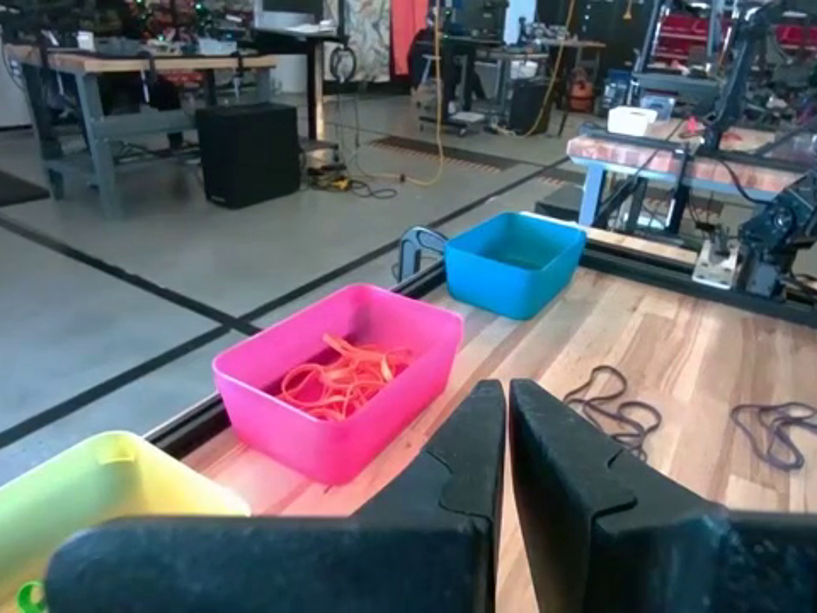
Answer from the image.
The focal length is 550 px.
Input: Thinking about the pink basket near (325, 448), would the blue basket near (492, 283) need to go farther away from the camera or closer to the camera to end up in the same spot?
Output: Closer.
Input: On the screen, to get to the blue basket near (492, 283), which vertical direction does the pink basket near (325, 448) need to take?
Output: Up.
Input: So if the pink basket near (325, 448) were to go to where the yellow basket near (113, 477) is, what's that move in the camera's left/right, up/down and forward/back? A rough figure will do.
Output: Left 123mm; down 10mm; back 33mm.
Input: Toward which side of the frame must the blue basket near (492, 283) be moved to get to the pink basket near (325, 448)? Say left or right.
Output: Left.
Input: Is the pink basket near (325, 448) narrow enough to go between the gripper's fingers at their full opening of 160mm?
Output: No.
